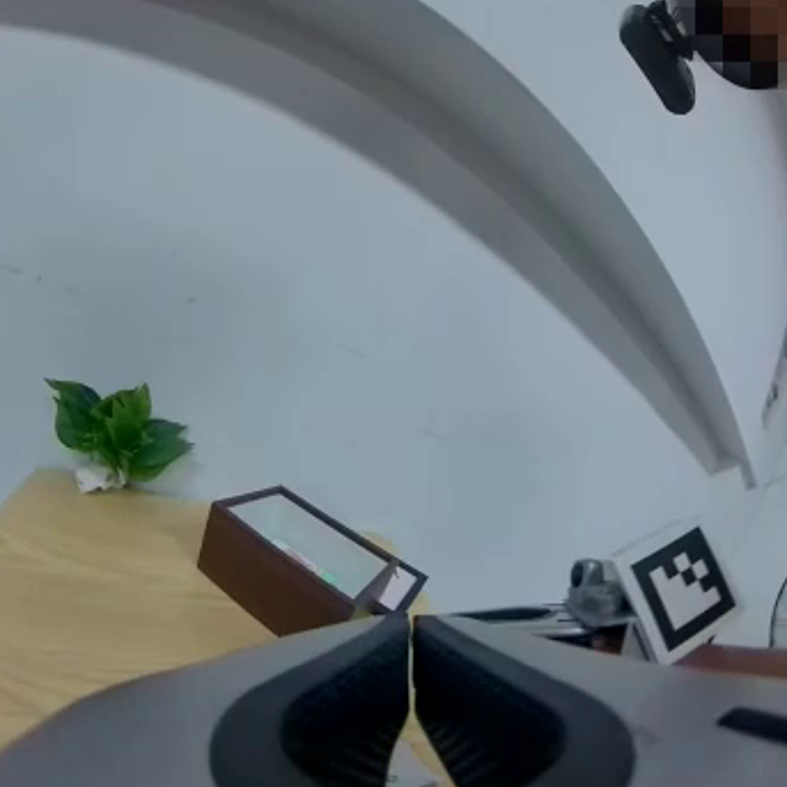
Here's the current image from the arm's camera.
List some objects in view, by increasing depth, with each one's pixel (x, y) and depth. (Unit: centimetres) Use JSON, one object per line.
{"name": "brown tissue box", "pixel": [294, 567], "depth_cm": 33.0}
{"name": "green potted plant", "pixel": [120, 439], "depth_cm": 37.7}

